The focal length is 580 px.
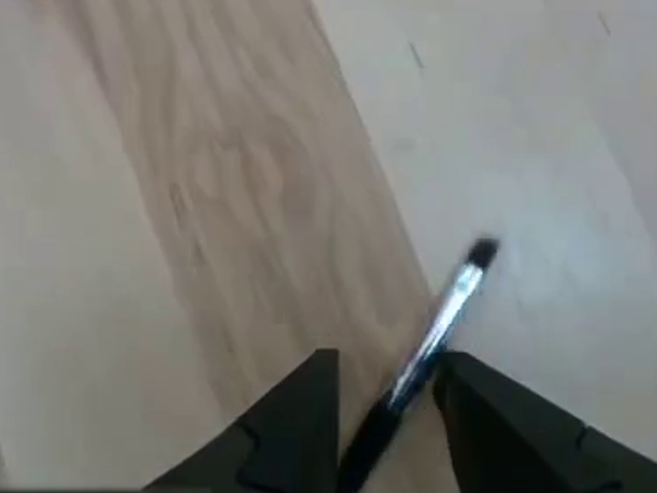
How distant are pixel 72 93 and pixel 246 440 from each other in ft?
0.215

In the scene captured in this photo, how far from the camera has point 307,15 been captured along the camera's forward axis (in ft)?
0.317

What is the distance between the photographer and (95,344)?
0.307 ft

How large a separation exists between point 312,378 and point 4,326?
2.07 inches

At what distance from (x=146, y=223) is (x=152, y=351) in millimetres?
21

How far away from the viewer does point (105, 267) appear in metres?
0.095

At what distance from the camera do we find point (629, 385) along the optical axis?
3.52 inches

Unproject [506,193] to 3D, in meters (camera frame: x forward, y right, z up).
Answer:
(0.092, 0.028, 0.008)

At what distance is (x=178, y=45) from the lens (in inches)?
3.82

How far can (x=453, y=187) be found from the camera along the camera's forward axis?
92 mm

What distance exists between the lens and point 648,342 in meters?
0.089

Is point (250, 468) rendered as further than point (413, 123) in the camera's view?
No

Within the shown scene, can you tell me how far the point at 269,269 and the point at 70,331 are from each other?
0.034 meters

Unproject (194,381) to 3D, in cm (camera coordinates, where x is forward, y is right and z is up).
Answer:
(9.2, -2.1, -2.2)

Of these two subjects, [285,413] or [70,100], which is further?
[70,100]

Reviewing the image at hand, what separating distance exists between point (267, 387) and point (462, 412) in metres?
0.031

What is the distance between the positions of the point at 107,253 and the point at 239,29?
0.043 meters

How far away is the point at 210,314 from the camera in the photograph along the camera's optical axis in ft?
0.304

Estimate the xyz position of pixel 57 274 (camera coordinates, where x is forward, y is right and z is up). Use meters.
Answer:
(0.096, -0.045, -0.005)

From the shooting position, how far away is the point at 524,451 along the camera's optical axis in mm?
69

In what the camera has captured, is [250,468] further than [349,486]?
No
